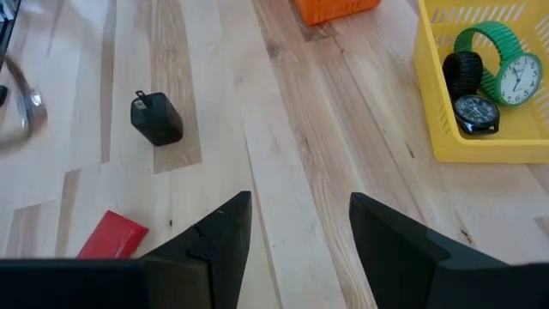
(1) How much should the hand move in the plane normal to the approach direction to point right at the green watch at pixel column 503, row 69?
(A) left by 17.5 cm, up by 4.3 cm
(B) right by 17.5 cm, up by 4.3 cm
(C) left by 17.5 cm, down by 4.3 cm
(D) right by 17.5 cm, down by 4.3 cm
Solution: (B)
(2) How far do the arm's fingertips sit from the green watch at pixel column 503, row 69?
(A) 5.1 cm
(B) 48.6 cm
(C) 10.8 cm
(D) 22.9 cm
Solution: (D)
